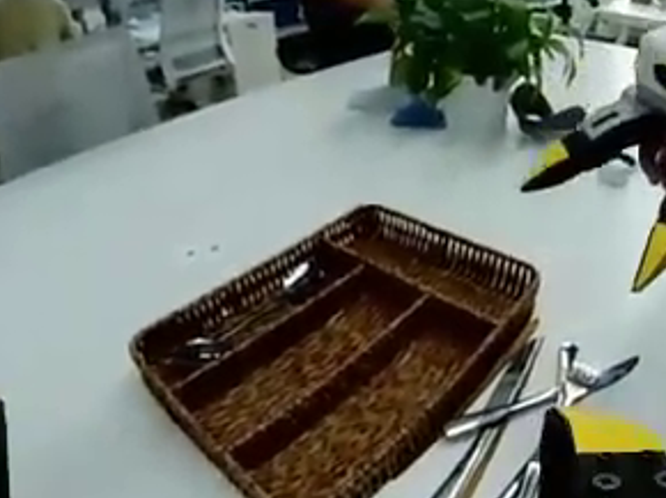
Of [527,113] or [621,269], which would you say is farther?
[527,113]

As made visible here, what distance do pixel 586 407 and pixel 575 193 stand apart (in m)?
0.413

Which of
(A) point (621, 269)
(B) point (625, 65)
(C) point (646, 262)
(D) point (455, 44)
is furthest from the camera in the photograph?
(B) point (625, 65)

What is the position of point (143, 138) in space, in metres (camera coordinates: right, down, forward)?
(-0.451, -0.256, 1.074)

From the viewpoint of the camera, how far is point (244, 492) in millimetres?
349

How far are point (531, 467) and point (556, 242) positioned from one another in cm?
34.0

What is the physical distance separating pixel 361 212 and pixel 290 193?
0.614ft

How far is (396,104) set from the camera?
108.2cm

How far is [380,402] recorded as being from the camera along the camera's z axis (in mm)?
431

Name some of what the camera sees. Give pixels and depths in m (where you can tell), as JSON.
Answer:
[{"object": "potted green plant", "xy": [471, 28], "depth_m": 0.731}, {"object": "long white counter", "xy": [95, 271], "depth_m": 0.632}, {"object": "brown wicker tray", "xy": [338, 361]}]

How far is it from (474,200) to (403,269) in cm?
20.4

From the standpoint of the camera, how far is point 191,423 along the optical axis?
1.215 ft

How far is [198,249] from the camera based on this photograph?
0.671 m

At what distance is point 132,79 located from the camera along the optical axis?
1.160m

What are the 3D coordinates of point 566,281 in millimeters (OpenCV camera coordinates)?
(283, 47, 543)

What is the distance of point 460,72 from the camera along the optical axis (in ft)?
2.664

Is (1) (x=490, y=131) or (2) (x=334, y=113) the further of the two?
(2) (x=334, y=113)

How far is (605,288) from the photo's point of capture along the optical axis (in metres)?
0.522
